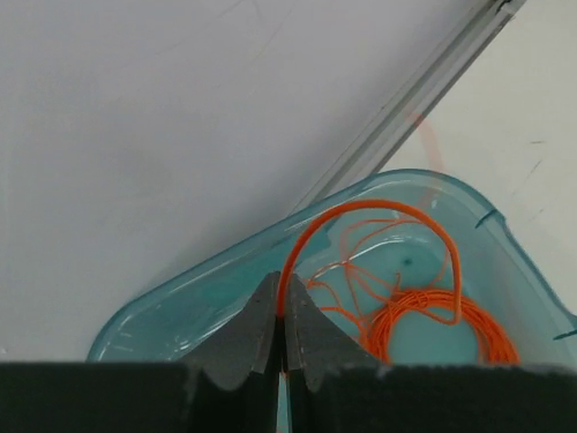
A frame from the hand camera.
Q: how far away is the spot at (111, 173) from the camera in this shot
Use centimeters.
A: 28.4 cm
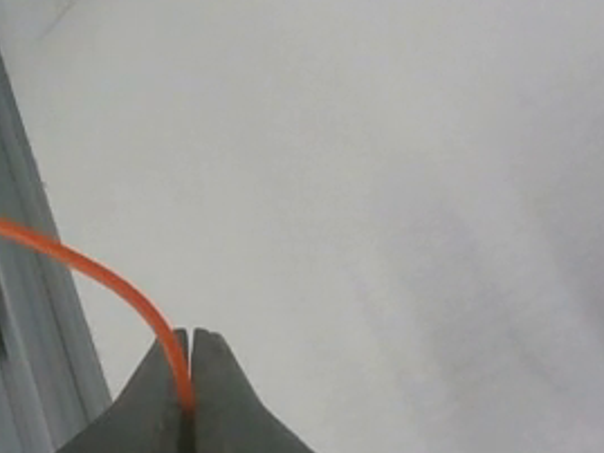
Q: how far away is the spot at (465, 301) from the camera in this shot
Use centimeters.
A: 22.2 cm
